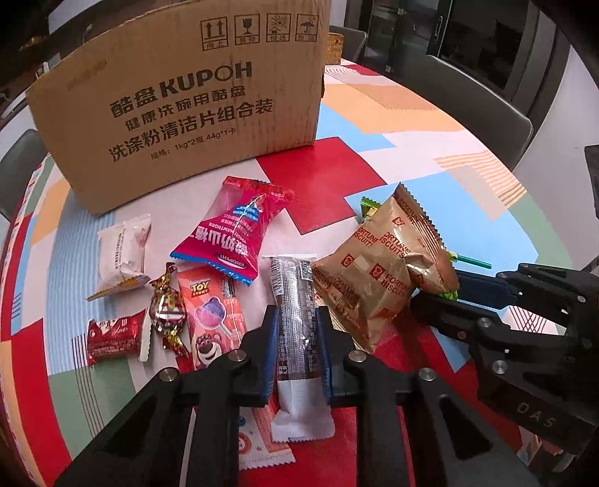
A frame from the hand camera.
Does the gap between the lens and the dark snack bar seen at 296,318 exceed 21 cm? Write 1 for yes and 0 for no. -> 0
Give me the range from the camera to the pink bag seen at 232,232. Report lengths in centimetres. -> 12.3 cm or so.
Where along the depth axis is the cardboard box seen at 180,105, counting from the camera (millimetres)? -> It's 121 mm away.
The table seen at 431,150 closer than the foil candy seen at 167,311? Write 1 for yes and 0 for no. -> 0
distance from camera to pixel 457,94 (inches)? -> I'd say 13.9 in.
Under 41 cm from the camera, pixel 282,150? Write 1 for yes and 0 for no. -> 1
